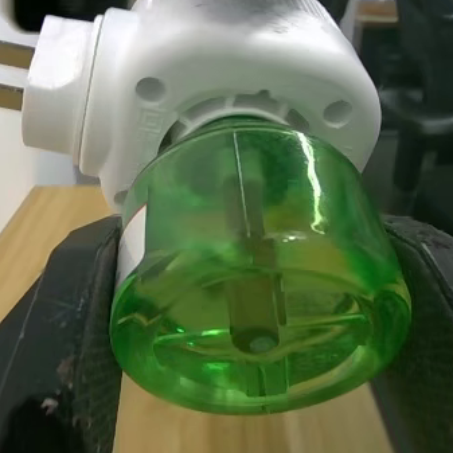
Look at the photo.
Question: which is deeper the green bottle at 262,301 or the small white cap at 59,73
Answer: the small white cap

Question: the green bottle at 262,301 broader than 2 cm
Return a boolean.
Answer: true

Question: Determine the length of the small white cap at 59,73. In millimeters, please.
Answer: 27 mm

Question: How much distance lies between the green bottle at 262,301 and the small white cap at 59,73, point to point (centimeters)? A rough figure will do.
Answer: 6 cm

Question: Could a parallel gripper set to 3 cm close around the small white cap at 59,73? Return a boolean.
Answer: true

